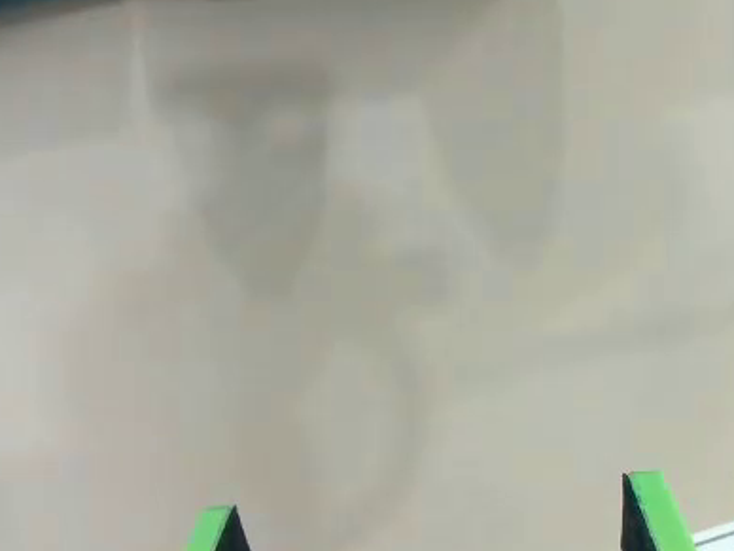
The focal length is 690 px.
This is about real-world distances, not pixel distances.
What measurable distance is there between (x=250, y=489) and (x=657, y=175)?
30.7cm

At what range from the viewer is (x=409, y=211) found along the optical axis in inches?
14.59

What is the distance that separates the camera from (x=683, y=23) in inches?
14.57

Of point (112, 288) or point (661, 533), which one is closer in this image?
point (661, 533)

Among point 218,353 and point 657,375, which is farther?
point 657,375

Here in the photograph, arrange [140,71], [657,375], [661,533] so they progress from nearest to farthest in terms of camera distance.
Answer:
[661,533], [140,71], [657,375]

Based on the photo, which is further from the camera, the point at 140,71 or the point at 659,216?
the point at 659,216

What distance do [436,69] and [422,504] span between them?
0.255m

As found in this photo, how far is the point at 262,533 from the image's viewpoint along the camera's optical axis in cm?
39.4

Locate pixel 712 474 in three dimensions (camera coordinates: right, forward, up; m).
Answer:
(0.245, 0.432, -0.141)

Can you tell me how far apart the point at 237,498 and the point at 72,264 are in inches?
6.48

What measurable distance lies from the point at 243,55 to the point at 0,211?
0.156 metres

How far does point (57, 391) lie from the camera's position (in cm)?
36.2

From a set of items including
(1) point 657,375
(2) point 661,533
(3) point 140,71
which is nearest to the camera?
(2) point 661,533

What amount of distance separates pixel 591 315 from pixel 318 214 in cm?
17.2

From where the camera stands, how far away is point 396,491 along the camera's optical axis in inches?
15.76

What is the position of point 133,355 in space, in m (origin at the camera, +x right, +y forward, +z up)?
(-0.130, 0.365, -0.043)

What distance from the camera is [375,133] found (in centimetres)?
36.0

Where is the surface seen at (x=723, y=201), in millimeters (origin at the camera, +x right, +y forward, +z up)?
(225, 395, 49)

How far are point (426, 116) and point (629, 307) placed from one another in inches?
6.68

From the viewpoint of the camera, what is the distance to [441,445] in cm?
39.9

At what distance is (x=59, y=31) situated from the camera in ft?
1.073

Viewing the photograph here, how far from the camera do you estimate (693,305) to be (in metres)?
0.405
